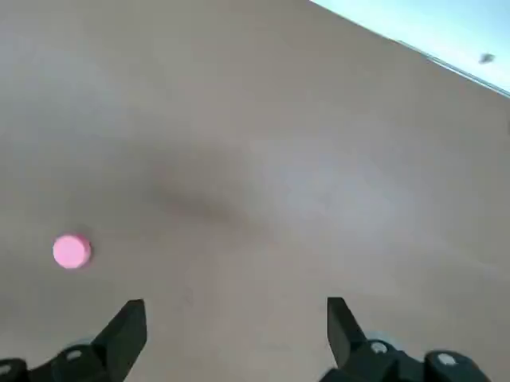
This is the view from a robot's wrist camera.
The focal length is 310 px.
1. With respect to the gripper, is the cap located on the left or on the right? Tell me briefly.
Left, no doubt.
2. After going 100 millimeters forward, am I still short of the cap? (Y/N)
Y
